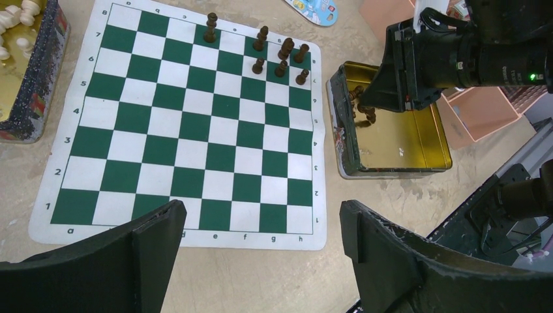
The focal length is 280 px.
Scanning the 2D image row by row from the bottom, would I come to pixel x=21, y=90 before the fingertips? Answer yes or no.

no

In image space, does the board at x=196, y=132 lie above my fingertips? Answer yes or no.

yes

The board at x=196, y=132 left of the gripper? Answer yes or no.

yes

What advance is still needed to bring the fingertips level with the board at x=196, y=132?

0.191 meters

